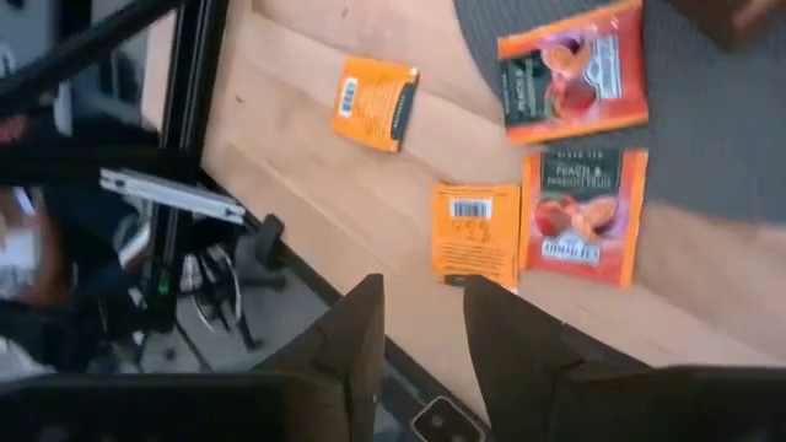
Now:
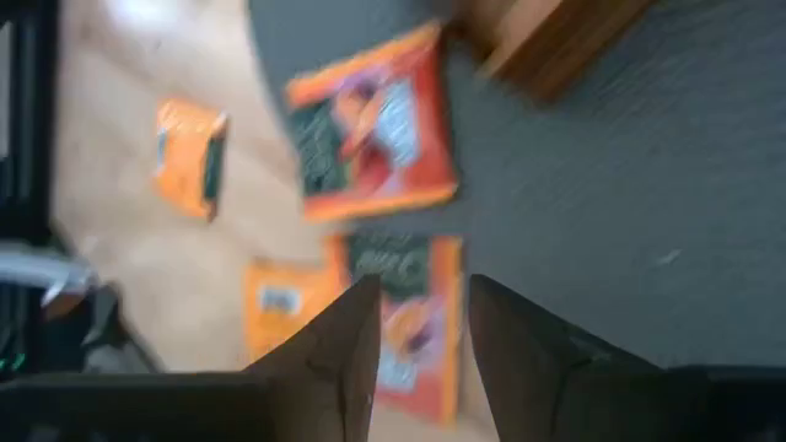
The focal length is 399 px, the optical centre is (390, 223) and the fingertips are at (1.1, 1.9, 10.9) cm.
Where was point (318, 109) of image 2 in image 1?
[522, 61]
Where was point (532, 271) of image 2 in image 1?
[714, 174]
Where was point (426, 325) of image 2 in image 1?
[611, 217]
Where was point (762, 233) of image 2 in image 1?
out of view
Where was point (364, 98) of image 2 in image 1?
[571, 51]
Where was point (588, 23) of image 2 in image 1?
out of view
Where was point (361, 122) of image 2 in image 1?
[568, 68]
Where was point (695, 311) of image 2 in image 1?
out of view
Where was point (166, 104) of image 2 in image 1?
[351, 62]
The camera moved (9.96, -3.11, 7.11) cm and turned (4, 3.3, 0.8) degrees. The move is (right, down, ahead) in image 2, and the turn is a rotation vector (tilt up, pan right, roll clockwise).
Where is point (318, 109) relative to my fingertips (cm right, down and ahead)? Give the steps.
Same point in image 1: (522, 61)
Lens distortion: small
Without the rotation = (522, 61) rotated by (-4, -3.3, -0.8) degrees = (492, 93)
Parallax in x = 492 - 318 = 174 px
Pixels from centre = 492 - 390 = 102 px
Depth = (focal length * move right - pixels from centre * move ahead) / parallax = (399 * 9.96 - 102 * 7.11) / 174 = (3974.04 - 725.22) / 174 = 3248.82 / 174 = 18.7 cm
Right of the camera = (x - centre x) * depth / focal length = (318 - 390) * 18.7 / 399 = -3.4 cm
Down from the camera = (y - centre y) * depth / focal length = (109 - 223) * 18.7 / 399 = -5.3 cm
From the fingertips = (right, down, depth) - fingertips = (-3.4, -5.3, 18.7) - (1.1, 1.9, 10.9) = (-4.5, -7.2, 7.8) cm
Between the fingers? no
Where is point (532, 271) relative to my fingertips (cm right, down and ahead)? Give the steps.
Same point in image 1: (714, 174)
Lens distortion: small
Without the rotation = (714, 174) rotated by (-4, -3.3, -0.8) degrees = (675, 199)
Parallax in x = 675 - 532 = 143 px
Pixels from centre = 675 - 390 = 285 px
Depth = (focal length * move right - pixels from centre * move ahead) / parallax = (399 * 9.96 - 285 * 7.11) / 143 = (3974.04 - 2026.35) / 143 = 1947.69 / 143 = 13.6 cm
Right of the camera = (x - centre x) * depth / focal length = (532 - 390) * 13.6 / 399 = 4.8 cm
Down from the camera = (y - centre y) * depth / focal length = (271 - 223) * 13.6 / 399 = 1.6 cm
From the fingertips = (right, down, depth) - fingertips = (4.8, 1.6, 13.6) - (1.1, 1.9, 10.9) = (3.7, -0.3, 2.7) cm
Between the fingers? no
